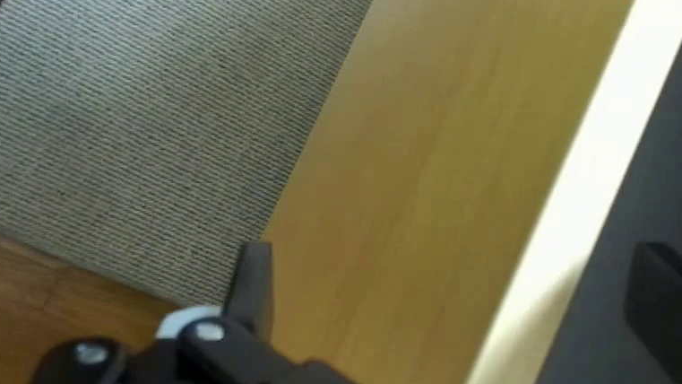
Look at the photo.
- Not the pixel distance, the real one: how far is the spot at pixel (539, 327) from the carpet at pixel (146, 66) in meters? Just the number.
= 0.720
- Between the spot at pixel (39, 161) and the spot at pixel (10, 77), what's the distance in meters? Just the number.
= 0.101
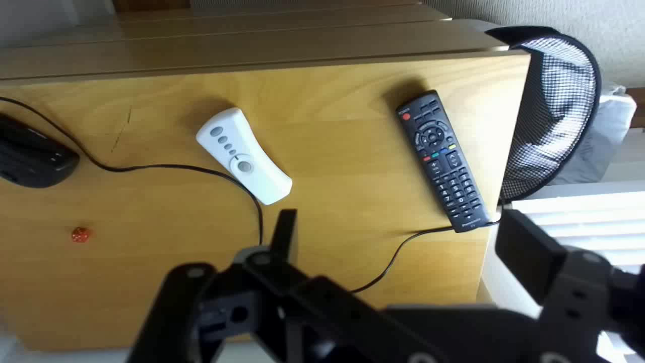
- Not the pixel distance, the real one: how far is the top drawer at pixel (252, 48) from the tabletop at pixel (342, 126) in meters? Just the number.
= 0.185
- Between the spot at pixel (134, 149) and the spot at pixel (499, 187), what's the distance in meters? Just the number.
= 0.473
